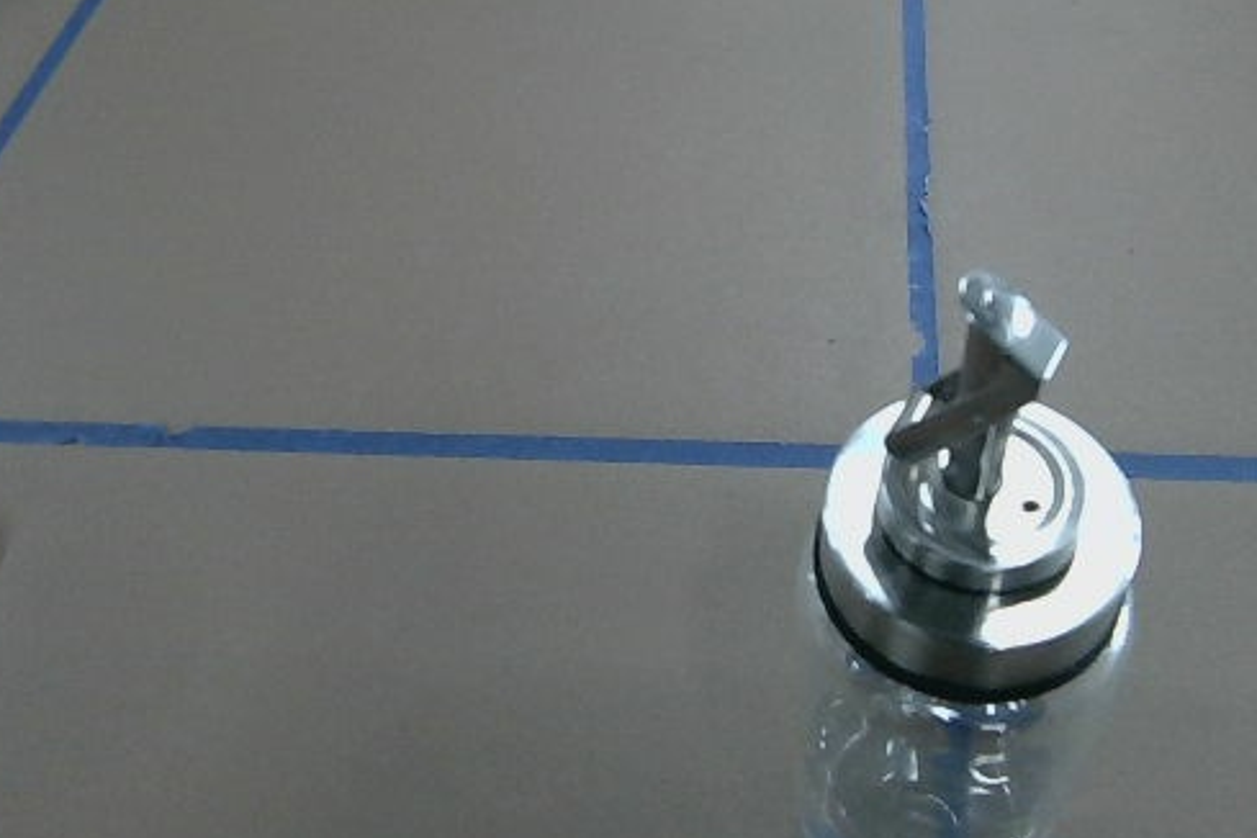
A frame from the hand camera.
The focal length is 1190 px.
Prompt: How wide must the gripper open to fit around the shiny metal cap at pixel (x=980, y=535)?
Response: 0.050 meters

